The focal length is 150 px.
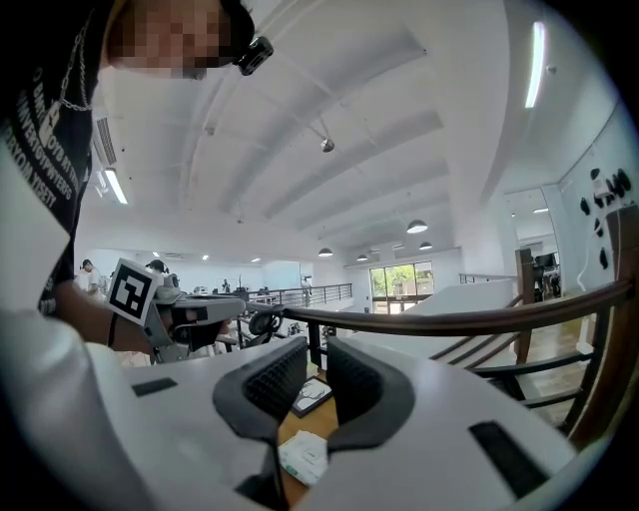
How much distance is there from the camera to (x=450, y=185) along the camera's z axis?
307.9cm

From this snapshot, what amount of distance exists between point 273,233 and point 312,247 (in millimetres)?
1647

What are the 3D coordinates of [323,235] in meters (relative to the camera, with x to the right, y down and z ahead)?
(0.156, -1.065, 6.053)

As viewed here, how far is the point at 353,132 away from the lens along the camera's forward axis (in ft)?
7.22

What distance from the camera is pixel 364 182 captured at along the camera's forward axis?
3623 mm

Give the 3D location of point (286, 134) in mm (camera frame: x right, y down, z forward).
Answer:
(-579, -2165, 2090)

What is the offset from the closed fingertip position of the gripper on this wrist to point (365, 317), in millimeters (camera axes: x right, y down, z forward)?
(204, 191, 507)

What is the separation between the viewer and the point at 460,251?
15.910ft

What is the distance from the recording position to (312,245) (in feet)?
20.18

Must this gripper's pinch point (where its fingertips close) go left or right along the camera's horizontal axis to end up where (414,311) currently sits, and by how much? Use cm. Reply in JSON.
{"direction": "right", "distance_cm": 120.3}

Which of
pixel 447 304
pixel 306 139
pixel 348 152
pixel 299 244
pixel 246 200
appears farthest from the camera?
pixel 299 244

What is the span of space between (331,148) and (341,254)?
4987 millimetres

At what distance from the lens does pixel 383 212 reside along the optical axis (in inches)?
193.92

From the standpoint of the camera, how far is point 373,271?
20.949 feet

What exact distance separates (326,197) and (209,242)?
408.0 centimetres

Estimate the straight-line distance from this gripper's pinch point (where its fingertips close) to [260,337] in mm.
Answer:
771

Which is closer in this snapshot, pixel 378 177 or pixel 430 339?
pixel 430 339

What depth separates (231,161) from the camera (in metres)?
2.46

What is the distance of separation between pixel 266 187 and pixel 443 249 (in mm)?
6770

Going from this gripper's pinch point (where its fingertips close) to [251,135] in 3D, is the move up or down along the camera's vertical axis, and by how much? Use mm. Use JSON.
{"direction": "up", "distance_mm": 2204}

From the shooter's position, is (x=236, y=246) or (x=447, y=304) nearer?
(x=447, y=304)

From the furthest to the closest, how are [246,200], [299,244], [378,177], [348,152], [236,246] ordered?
[299,244]
[236,246]
[246,200]
[378,177]
[348,152]

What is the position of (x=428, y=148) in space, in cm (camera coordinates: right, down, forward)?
(228.9, -238.8, 232.7)

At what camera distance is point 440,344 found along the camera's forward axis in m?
1.38

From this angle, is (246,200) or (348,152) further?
(246,200)

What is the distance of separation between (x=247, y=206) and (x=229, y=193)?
36.34 inches

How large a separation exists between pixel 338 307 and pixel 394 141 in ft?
18.51
